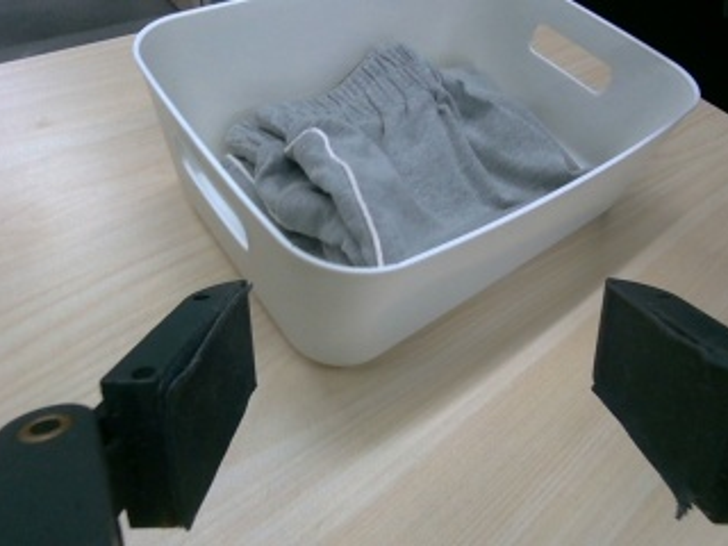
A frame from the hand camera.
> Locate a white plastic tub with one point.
(360, 308)
